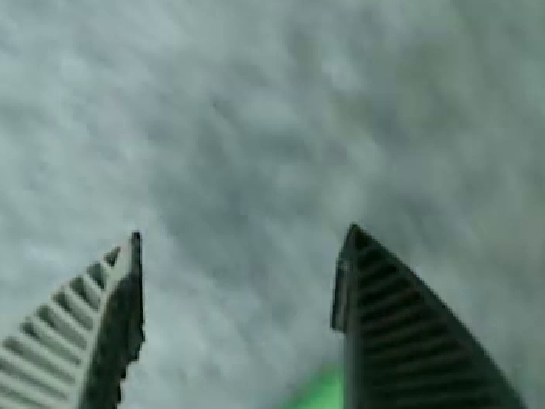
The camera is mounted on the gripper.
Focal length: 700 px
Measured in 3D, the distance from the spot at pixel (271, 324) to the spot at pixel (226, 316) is 9 mm.
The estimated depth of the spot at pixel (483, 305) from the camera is 147 mm.
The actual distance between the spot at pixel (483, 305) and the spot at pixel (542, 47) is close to 52 mm.
